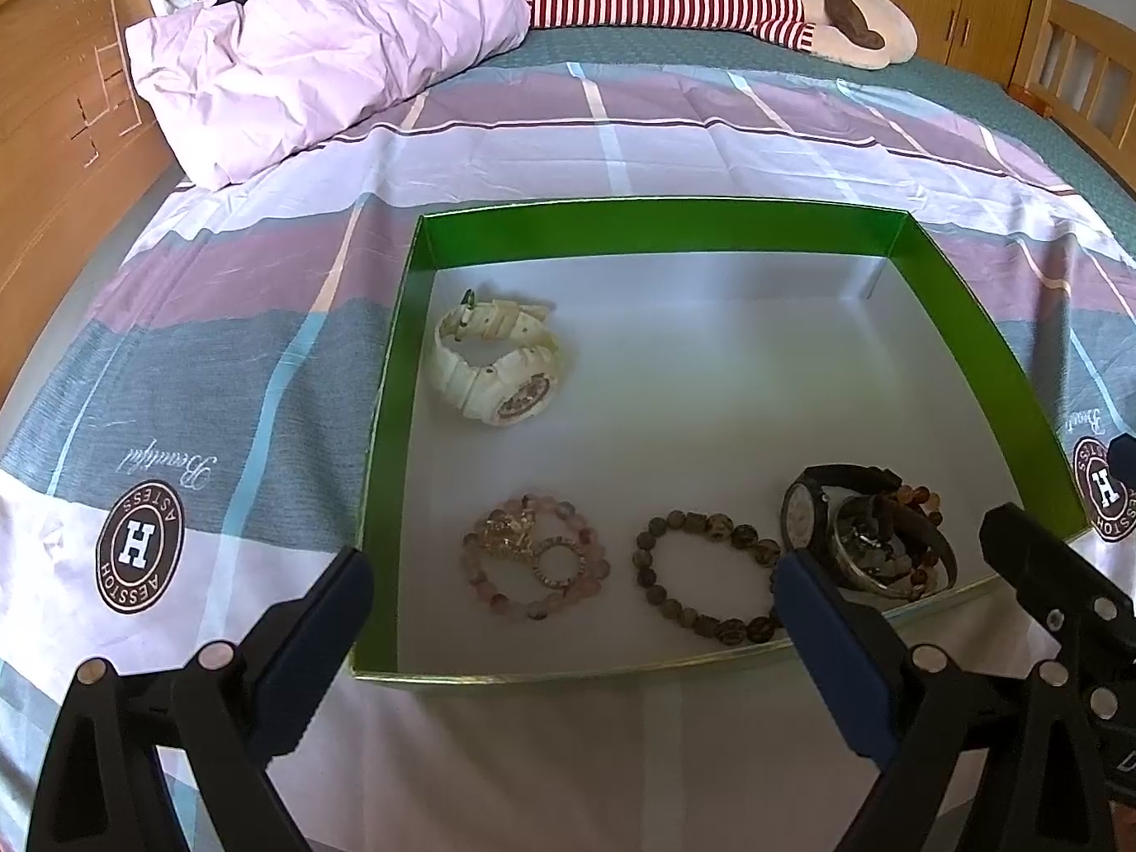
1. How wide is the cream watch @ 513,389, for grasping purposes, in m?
0.056 meters.
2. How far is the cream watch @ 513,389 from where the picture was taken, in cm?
21.3 centimeters.
